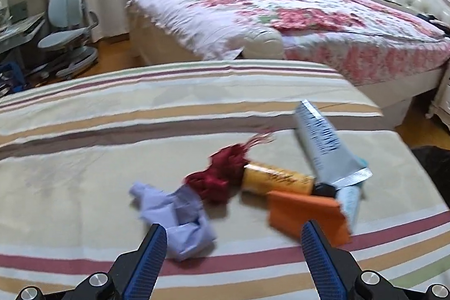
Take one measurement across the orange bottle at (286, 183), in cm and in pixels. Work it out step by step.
Physical span ≈ 6.8 cm
Opposite edges: (243, 175), (335, 193)
Span in the image = sqrt((335 - 243)^2 + (193 - 175)^2) = 94 px
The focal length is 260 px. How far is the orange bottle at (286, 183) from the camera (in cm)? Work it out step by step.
Depth = focal length * physical span / span in the image = 260 * 6.8 / 94 = 18.8 cm
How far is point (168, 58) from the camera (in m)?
0.950
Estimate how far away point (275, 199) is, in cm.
16.9
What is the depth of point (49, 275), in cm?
13.2
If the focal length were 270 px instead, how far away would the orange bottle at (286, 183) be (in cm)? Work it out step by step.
Depth = focal length * physical span / span in the image = 270 * 6.8 / 94 = 19.5 cm
